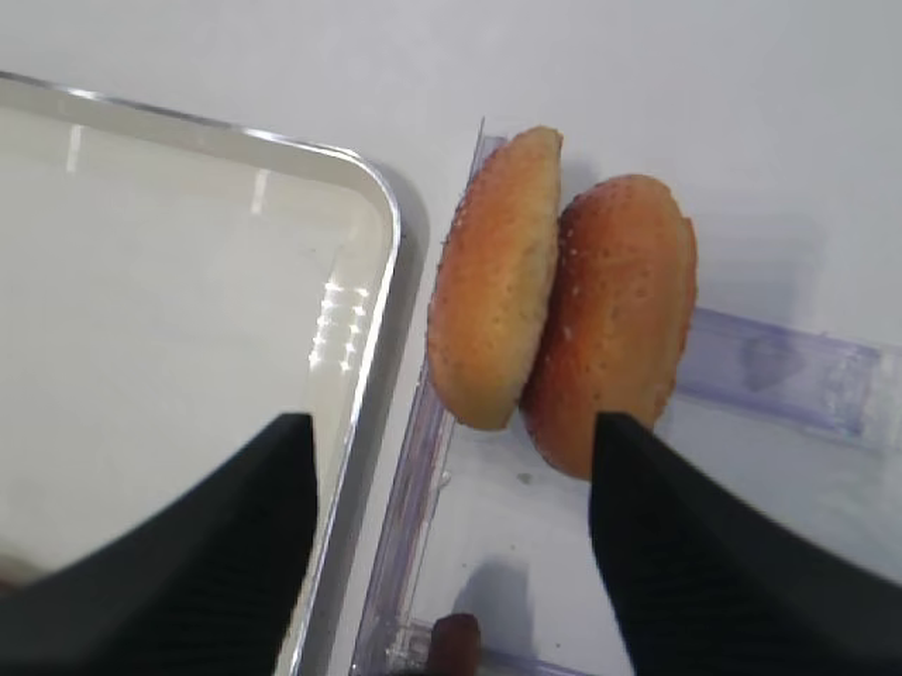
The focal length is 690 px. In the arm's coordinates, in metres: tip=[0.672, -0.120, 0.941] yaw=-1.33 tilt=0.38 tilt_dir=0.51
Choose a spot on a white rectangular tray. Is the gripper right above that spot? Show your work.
White rectangular tray: pixel (195, 266)
Going straight down, the gripper lands at: (476, 405)
Error right in the picture ~ -0.119 m
Error up in the picture ~ 0.043 m
Picture right, in the arm's axes = (cos(yaw), sin(yaw)) = (cos(-1.33), sin(-1.33)) = (0.238, -0.971)
Picture up, in the arm's axes = (-sin(yaw), cos(yaw)) = (0.971, 0.238)
Move = error right * picture right + error up * picture up = -0.119 * (0.238, -0.971) + 0.043 * (0.971, 0.238) = (0.013, 0.126) m
Goal = tip + move = (0.672, -0.120) + (0.013, 0.126) = (0.685, 0.006) m
Distance to move = sqrt(0.013**2 + 0.126**2) = 0.127 m
Lined up (within 0.02 m)? 0.127 >= 0.02, so no
